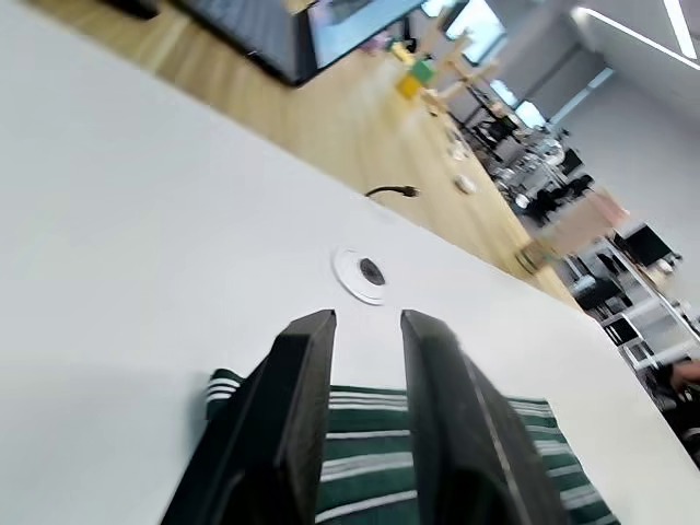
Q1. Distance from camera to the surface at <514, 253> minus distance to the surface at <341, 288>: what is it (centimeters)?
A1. roughly 48.4cm

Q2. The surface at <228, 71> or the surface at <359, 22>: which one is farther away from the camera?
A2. the surface at <359, 22>

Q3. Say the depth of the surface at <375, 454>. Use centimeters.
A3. roughly 19.2cm

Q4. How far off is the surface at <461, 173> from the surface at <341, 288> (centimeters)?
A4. roughly 73.9cm

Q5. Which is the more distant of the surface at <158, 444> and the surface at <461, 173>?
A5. the surface at <461, 173>

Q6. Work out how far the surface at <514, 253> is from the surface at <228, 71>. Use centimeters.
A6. roughly 65.0cm

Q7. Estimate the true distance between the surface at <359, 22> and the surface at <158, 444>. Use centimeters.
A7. roughly 53.2cm

